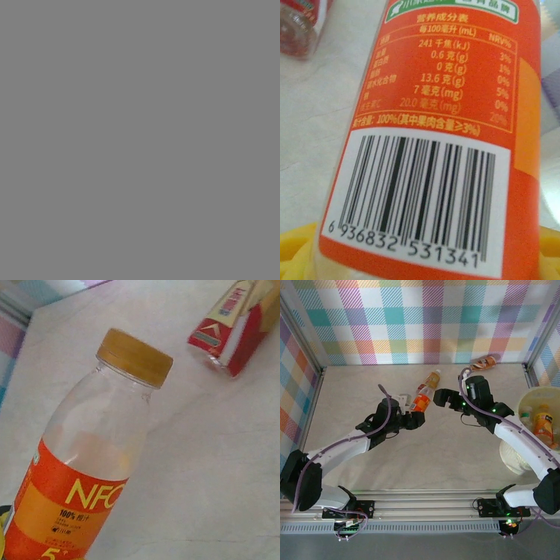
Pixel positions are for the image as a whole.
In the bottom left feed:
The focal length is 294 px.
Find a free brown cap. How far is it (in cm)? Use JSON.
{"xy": [134, 356], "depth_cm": 14.8}
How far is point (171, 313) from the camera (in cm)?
47.1
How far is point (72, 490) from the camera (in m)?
0.155
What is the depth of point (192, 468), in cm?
36.0
